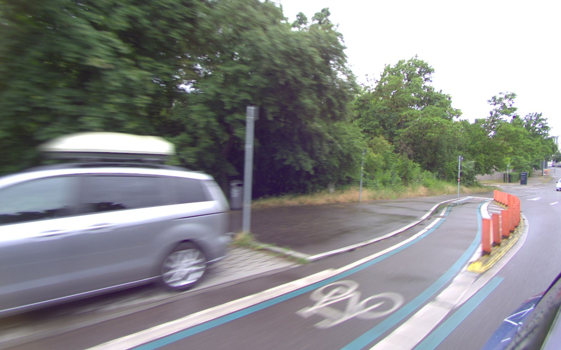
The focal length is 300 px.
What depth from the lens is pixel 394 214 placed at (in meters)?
10.5

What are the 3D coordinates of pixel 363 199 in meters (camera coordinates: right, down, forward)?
(4.47, 1.24, 16.11)

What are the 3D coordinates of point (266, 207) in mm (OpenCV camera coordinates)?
(-532, 1194, 11501)

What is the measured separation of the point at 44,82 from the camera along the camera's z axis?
676 centimetres

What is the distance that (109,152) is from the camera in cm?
377

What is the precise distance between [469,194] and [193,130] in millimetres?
22887

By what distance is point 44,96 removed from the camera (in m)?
6.71

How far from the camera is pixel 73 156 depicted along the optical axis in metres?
3.56

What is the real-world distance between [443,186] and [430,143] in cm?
739

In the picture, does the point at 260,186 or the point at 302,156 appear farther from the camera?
the point at 260,186

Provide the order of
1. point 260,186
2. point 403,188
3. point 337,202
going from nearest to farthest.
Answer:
point 337,202 < point 260,186 < point 403,188

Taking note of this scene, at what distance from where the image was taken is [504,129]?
29.8m

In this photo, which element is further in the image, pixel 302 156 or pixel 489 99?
pixel 489 99

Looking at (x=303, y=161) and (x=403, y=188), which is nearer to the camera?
(x=303, y=161)

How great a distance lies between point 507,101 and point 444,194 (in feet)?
57.6

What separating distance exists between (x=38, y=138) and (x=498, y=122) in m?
40.4

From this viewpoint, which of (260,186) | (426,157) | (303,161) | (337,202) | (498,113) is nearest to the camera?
(303,161)

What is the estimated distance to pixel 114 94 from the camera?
6955mm

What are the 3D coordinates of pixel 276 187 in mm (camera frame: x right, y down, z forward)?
(-256, 712, 17744)

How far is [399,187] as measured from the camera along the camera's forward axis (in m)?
19.9

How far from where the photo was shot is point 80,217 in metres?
3.16

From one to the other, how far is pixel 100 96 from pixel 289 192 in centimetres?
924

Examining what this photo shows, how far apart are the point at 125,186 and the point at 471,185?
35238 mm
